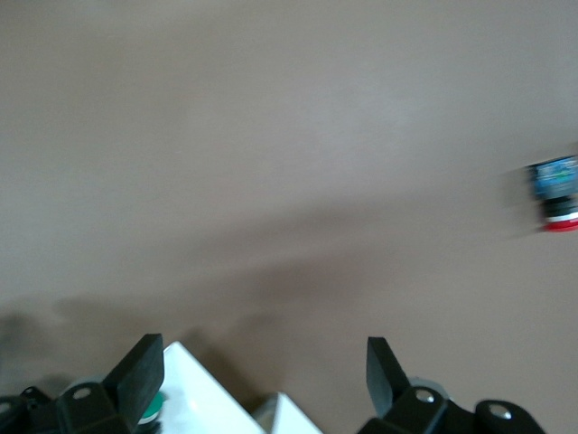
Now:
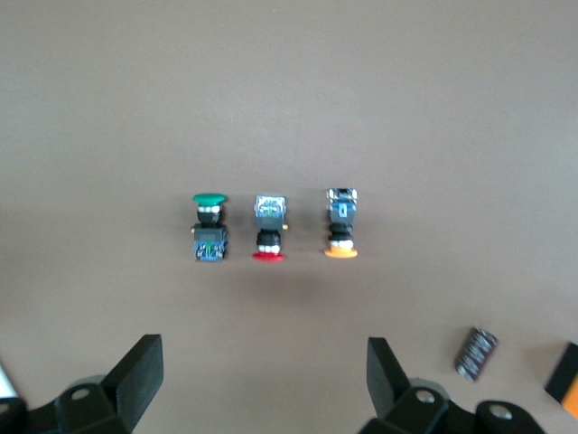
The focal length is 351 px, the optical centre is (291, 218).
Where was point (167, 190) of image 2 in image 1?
[432, 192]
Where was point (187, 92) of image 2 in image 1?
[428, 85]
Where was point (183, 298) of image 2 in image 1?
[477, 298]
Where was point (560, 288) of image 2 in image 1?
out of view
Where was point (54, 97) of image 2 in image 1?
[296, 139]
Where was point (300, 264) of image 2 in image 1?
out of view
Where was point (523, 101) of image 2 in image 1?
out of view
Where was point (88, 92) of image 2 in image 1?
[327, 122]
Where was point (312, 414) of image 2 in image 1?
out of view
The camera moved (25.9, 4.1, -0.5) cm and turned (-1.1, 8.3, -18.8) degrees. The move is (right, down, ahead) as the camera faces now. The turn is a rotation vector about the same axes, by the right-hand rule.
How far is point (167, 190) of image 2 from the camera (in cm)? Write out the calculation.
Match in image 1: (432, 192)
Lens distortion: small
Without the rotation = (432, 192) rotated by (1.1, -8.3, 18.8) degrees = (379, 223)
Shift in x = 379 − 167 = 212 px
Pixels from centre = 379 − 291 = 88 px
Depth = (focal length × move right − pixels from centre × move ahead) / shift = (351 × 25.9 − 88 × (-0.5)) / 212 = (9090.9 − (-44)) / 212 = 9134.9 / 212 = 43.1 cm
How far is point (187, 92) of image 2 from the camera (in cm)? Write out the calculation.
Match in image 1: (428, 85)
Lens distortion: small
Without the rotation = (428, 85) rotated by (1.1, -8.3, 18.8) degrees = (408, 125)
Shift in x = 408 − 187 = 221 px
Pixels from centre = 408 − 291 = 117 px
Depth = (focal length × move right − pixels from centre × move ahead) / shift = (351 × 25.9 − 117 × (-0.5)) / 221 = (9090.9 − (-58.5)) / 221 = 9149.4 / 221 = 41.4 cm
